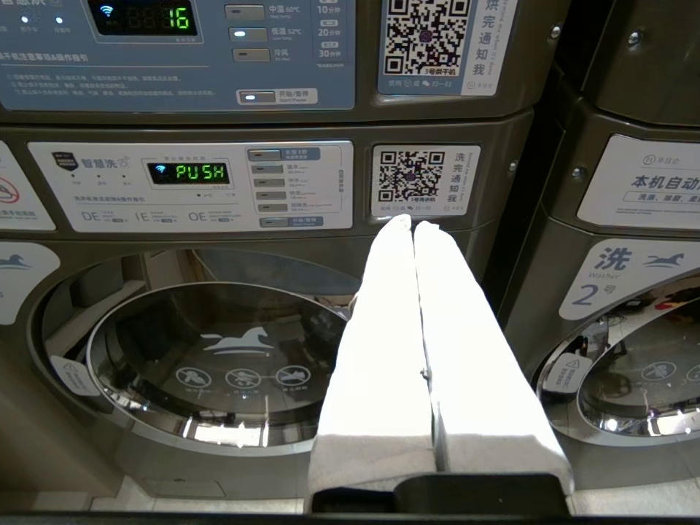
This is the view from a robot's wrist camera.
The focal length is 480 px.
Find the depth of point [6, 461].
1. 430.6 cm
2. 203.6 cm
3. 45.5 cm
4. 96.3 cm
4.

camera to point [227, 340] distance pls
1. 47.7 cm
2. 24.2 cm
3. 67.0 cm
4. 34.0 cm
3.

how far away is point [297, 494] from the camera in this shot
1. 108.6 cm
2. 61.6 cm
1.

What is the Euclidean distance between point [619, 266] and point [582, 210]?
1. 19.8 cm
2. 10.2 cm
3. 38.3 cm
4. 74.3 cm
2.

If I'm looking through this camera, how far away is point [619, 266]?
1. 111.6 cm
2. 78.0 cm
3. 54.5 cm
3.

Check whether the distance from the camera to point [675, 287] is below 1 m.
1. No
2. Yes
2.

